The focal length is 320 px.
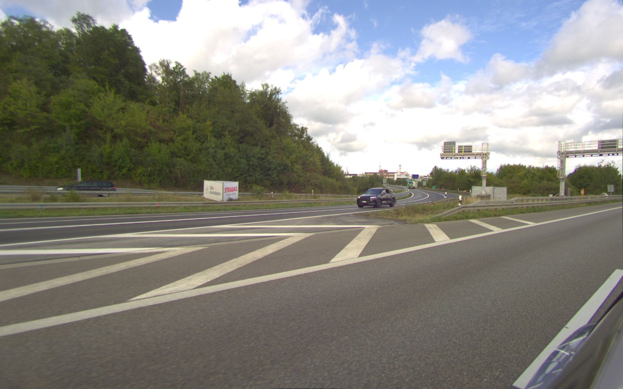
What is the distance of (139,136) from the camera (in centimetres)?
4426

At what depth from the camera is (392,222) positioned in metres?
15.3

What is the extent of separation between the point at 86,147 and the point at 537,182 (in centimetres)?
8631

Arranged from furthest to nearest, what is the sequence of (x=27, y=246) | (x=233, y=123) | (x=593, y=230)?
1. (x=233, y=123)
2. (x=593, y=230)
3. (x=27, y=246)

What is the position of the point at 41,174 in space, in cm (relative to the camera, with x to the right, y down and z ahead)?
(-2783, -160, 3365)

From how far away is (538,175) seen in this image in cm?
7982

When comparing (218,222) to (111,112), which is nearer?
(218,222)

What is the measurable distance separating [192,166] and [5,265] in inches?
1657

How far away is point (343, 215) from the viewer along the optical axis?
18.4 metres

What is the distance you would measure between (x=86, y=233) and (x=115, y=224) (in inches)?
136

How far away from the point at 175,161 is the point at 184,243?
37925 mm

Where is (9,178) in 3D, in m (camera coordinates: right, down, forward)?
(-29.49, -1.21, 31.91)

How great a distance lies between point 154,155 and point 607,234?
44234mm

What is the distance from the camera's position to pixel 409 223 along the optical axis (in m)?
15.4

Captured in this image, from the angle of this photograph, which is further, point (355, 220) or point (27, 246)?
point (355, 220)

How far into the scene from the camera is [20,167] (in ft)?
108

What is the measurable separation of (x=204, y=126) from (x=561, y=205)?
156 feet

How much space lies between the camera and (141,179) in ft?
134

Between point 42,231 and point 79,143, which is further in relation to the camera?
point 79,143

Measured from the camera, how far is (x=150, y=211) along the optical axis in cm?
2276

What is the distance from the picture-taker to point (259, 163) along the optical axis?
185 feet

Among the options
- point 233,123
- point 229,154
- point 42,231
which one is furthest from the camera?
point 233,123

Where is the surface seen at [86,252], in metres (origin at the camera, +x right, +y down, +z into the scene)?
(-5.35, 1.44, 7.81)
